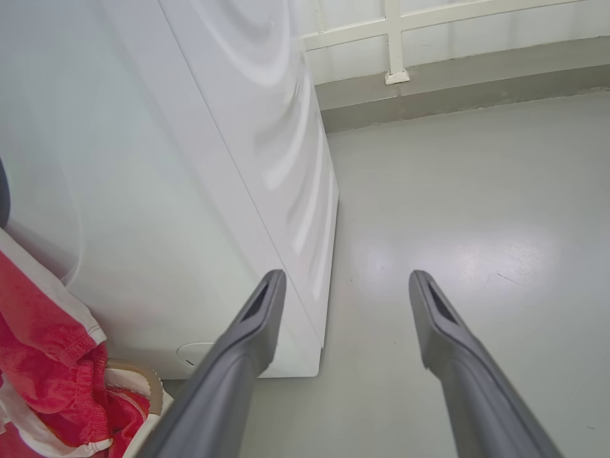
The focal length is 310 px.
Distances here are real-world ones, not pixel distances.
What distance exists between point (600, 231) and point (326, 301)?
1.531ft

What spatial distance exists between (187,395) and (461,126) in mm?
927

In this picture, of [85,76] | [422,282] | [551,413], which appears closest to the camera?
[422,282]

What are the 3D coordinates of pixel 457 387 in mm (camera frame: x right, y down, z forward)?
(33, 35, 65)

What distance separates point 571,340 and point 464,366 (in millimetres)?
441

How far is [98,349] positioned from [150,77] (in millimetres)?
288

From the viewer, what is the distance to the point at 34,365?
0.317 m

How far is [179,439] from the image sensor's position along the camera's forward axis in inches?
2.11

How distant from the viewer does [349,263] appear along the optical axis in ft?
1.872

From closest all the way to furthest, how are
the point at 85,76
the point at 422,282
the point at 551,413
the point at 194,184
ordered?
the point at 422,282 < the point at 85,76 < the point at 194,184 < the point at 551,413

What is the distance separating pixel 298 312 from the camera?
14.34 inches

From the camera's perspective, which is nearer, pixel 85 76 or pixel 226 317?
pixel 85 76

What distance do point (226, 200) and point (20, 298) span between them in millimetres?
206

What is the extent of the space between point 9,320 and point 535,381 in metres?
0.543

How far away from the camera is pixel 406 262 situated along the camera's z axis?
20.88 inches

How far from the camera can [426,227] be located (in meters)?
0.582

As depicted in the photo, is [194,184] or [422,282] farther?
[194,184]

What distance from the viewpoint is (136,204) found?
0.217 meters

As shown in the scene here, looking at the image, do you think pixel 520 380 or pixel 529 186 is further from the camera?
pixel 529 186

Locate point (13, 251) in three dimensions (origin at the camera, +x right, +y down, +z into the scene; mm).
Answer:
(-245, 19, 277)

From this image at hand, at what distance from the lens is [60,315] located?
297mm

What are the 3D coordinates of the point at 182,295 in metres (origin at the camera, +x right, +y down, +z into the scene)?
(-0.109, 0.059, 0.288)

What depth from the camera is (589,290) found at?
40.0 centimetres
